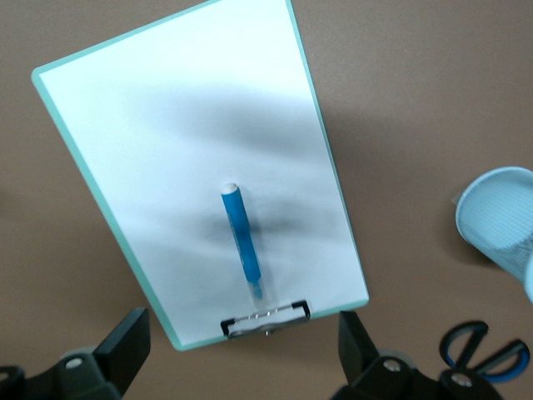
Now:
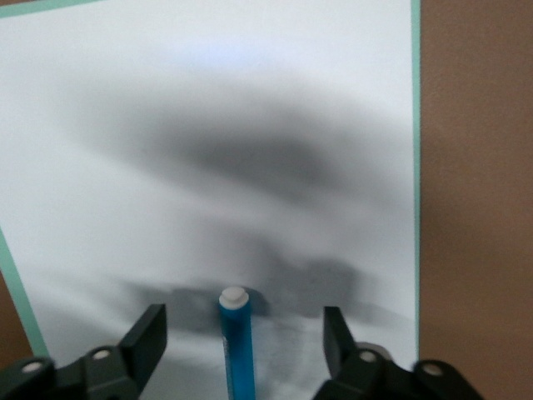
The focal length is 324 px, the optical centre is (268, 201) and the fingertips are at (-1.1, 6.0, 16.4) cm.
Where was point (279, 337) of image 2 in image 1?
[261, 211]
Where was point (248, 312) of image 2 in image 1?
[239, 195]
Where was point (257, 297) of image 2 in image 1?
[243, 188]
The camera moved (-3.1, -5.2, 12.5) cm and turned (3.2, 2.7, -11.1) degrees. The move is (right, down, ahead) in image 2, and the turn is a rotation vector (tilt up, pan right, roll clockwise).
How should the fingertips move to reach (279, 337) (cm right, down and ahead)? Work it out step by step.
In image 1: (261, 211)
Lens distortion: small
Without the rotation = (261, 211) rotated by (-3.2, -2.7, 11.1) degrees = (242, 226)
Parallax in y = 226 - 337 = -111 px
Pixels from centre = 226 - 201 = 25 px
Depth = (focal length * move down - pixels from centre * move ahead) / parallax = (324 * (-5.2) - 25 * 12.5) / (-111) = (-1684.8 - 312.5) / (-111) = -1997.3 / (-111) = 18.0 cm
Right of the camera = (x - centre x) * depth / focal length = (279 - 268) * 18.0 / 324 = 0.6 cm
Down from the camera = (y - centre y) * depth / focal length = (337 - 201) * 18.0 / 324 = 7.6 cm
Offset = (right, down, depth) - fingertips = (0.6, 7.6, 18.0) - (-1.1, 6.0, 16.4) = (1.7, 1.6, 1.6) cm
Between the fingers? maybe
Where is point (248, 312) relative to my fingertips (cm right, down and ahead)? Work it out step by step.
In image 1: (239, 195)
Lens distortion: small
Without the rotation = (239, 195) rotated by (-3.2, -2.7, 11.1) degrees = (224, 206)
Parallax in y = 206 - 312 = -106 px
Pixels from centre = 206 - 201 = 5 px
Depth = (focal length * move down - pixels from centre * move ahead) / parallax = (324 * (-5.2) - 5 * 12.5) / (-106) = (-1684.8 - 62.5) / (-106) = -1747.3 / (-106) = 16.5 cm
Right of the camera = (x - centre x) * depth / focal length = (248 - 268) * 16.5 / 324 = -1.0 cm
Down from the camera = (y - centre y) * depth / focal length = (312 - 201) * 16.5 / 324 = 5.7 cm
Offset = (right, down, depth) - fingertips = (-1.0, 5.7, 16.5) - (-1.1, 6.0, 16.4) = (0.1, -0.3, 0.1) cm
Between the fingers? yes
